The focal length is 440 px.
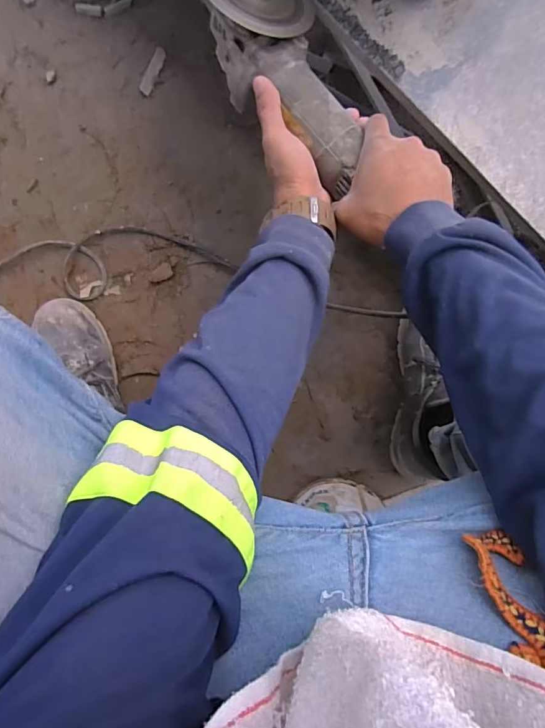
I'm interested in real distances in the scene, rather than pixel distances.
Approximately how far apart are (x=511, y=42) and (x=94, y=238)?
0.566 meters

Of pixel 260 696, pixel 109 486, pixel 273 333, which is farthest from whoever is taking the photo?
pixel 273 333

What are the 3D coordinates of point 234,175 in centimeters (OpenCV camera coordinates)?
(-5.8, -28.5, 65.8)

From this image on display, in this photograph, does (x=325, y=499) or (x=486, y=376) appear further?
(x=325, y=499)

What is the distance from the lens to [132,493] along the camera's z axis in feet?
0.756

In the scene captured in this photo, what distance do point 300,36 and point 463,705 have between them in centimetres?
48.9

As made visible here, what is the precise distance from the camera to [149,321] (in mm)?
672

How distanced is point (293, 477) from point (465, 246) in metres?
0.460

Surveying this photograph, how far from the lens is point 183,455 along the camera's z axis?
0.249m

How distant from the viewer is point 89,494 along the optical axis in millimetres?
234

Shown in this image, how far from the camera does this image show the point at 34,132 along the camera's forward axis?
647 mm

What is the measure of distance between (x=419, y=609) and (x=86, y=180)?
0.684m

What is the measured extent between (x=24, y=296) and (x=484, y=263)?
25.40 inches

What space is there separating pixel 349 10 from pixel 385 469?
562 mm

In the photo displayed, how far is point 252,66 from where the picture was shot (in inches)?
14.82

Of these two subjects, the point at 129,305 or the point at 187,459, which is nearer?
the point at 187,459

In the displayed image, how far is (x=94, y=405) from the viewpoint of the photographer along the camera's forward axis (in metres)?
0.293

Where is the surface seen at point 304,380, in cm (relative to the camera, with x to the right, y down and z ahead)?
(4.8, 2.5, 66.6)

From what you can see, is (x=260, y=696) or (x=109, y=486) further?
(x=109, y=486)

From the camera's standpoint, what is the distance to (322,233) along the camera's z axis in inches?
14.48

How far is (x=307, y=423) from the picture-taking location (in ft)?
2.196

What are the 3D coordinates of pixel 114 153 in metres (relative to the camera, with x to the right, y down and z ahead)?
(-0.238, -0.316, 0.649)

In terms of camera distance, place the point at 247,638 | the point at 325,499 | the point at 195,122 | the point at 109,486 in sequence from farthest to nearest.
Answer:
the point at 195,122 → the point at 325,499 → the point at 247,638 → the point at 109,486
